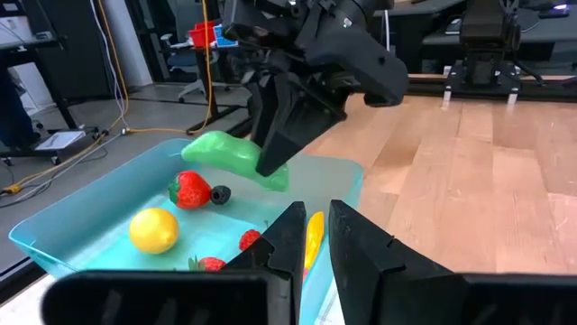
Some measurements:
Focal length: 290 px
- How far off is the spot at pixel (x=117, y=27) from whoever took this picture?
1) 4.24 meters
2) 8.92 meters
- 1
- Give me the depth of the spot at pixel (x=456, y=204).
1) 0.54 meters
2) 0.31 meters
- 2
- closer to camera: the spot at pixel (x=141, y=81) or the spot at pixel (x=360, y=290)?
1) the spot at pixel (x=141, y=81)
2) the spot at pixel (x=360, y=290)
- 2
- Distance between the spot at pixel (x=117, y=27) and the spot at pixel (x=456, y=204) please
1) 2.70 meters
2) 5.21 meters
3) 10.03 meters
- 2
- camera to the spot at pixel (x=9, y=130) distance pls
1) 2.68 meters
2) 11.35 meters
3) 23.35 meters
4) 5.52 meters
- 1
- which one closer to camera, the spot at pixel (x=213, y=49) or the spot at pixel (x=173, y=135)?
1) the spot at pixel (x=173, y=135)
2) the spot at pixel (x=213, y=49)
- 2
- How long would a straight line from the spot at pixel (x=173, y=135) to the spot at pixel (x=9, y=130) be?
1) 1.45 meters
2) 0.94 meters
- 1
